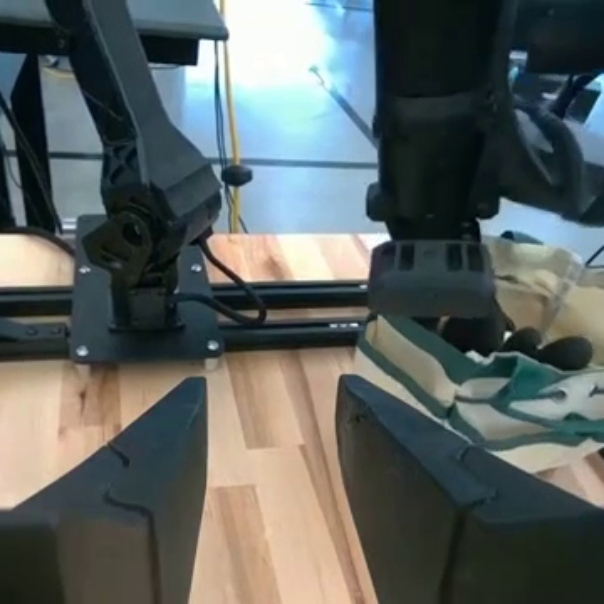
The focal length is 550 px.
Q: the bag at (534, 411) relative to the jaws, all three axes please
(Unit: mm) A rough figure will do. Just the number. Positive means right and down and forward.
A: (169, 114, 179)
